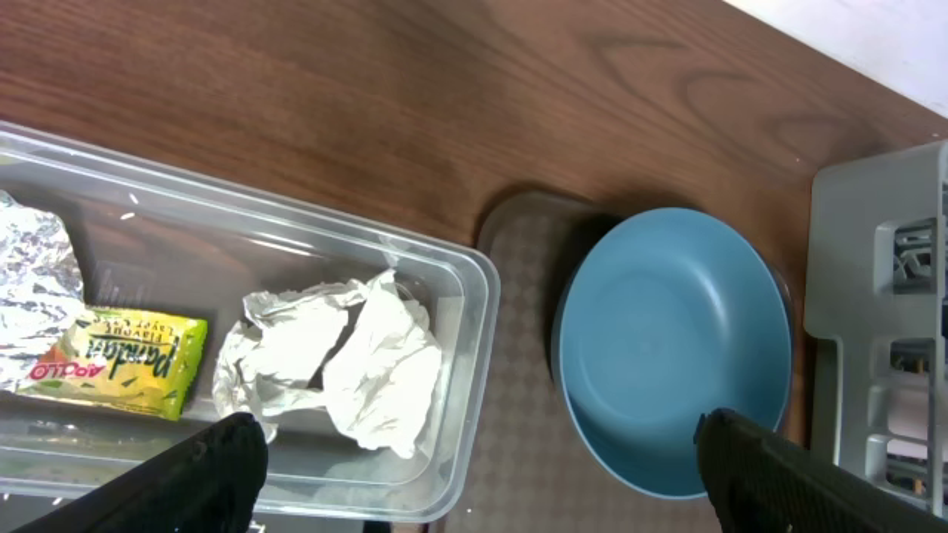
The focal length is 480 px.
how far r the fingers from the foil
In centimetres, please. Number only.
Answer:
27.6
